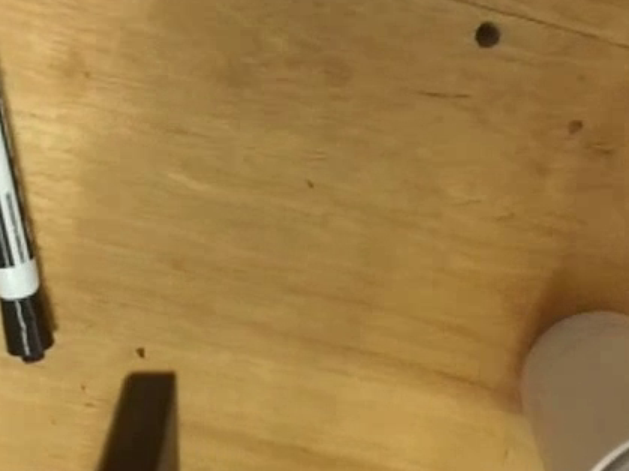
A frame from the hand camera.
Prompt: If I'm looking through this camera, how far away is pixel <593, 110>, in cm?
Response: Depth: 41.2 cm.

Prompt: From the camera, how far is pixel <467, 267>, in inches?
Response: Close to 16.9 in.

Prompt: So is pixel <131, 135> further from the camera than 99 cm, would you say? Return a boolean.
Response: false

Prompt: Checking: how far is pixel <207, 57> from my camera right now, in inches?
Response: Looks like 15.5 in.

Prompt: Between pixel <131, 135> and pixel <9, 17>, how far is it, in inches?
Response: Approximately 2.3 in.

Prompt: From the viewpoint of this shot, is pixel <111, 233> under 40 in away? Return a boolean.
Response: true

